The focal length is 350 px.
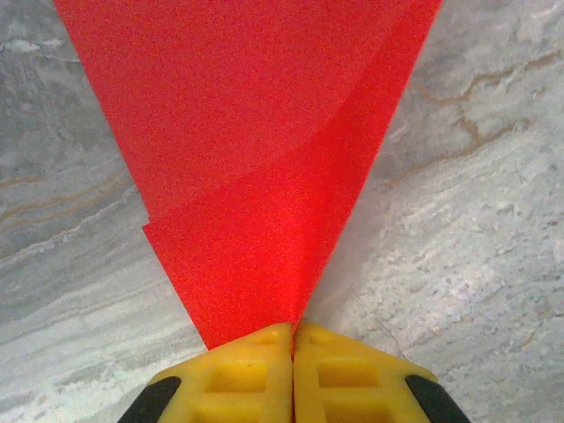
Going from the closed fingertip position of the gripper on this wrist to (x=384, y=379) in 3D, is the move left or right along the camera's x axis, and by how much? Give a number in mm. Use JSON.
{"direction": "right", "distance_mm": 16}

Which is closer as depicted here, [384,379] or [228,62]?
[384,379]

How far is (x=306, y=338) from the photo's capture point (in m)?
0.079

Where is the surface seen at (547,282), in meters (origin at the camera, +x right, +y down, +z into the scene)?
(0.076, 0.021, 0.100)

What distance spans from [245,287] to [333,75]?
0.212 ft

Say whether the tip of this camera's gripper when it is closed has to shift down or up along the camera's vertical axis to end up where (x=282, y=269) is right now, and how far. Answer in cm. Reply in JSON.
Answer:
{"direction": "up", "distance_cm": 1.9}

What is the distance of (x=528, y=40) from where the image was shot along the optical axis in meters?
0.102

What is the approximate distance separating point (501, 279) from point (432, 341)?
27 mm

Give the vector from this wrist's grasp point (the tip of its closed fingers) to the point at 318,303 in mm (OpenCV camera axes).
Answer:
(8, -10, 3)

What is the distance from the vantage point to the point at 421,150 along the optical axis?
99mm

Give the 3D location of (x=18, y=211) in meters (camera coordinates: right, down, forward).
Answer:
(-0.073, 0.000, 0.093)

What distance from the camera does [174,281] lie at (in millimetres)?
93

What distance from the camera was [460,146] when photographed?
10.0 centimetres

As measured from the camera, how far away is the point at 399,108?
0.099m

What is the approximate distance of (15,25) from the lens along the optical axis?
94 millimetres

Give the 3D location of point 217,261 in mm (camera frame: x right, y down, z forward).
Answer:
(-19, 13, 94)

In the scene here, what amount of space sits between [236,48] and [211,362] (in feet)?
0.266

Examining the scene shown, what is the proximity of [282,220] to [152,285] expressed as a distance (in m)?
0.039

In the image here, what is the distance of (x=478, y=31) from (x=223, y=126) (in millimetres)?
80

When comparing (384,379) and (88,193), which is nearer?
(384,379)

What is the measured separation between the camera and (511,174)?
0.329 feet

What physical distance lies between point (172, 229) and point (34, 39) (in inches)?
2.56

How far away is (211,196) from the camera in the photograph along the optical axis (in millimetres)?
95

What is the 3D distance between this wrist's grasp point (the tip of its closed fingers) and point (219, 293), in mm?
23
